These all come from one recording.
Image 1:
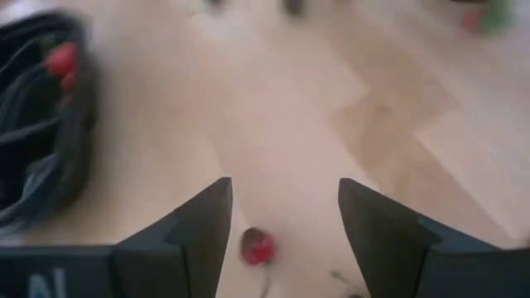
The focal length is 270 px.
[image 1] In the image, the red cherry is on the left.
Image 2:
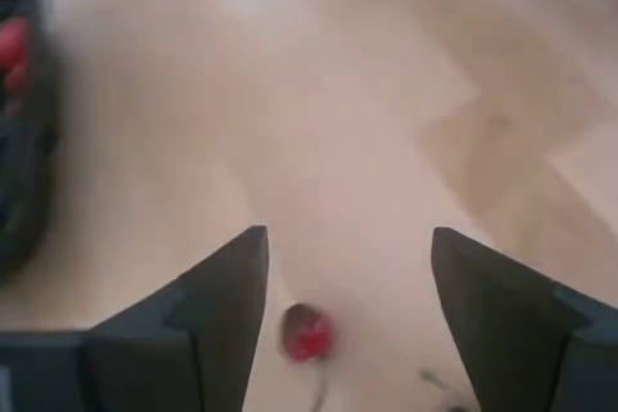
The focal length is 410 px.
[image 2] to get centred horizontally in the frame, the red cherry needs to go right.
